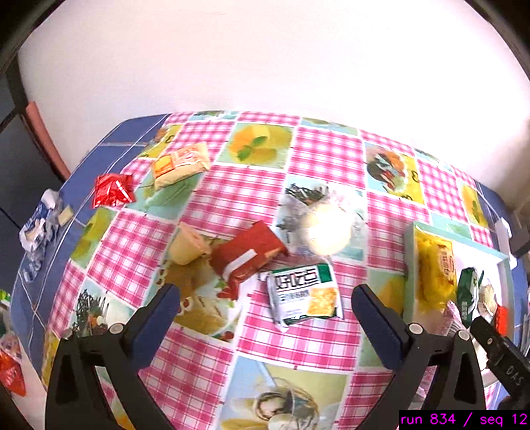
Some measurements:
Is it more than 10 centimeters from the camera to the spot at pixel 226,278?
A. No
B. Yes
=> B
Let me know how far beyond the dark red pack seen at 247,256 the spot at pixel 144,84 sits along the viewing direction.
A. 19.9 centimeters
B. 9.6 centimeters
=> A
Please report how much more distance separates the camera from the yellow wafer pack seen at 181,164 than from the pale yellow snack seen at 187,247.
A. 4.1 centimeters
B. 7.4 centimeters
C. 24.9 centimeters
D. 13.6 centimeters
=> B
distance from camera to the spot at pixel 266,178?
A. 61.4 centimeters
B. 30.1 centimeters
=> B
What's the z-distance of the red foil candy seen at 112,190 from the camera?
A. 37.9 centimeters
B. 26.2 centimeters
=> B
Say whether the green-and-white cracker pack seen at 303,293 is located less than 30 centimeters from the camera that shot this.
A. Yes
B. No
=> A
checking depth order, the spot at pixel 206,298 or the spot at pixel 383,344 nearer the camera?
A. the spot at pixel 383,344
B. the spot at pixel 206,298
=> A
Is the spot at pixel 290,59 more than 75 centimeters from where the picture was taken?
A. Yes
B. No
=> B
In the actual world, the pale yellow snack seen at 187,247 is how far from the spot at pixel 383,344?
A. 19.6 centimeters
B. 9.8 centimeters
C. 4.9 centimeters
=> A
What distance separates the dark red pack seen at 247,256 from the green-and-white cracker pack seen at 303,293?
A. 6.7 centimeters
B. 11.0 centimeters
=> A
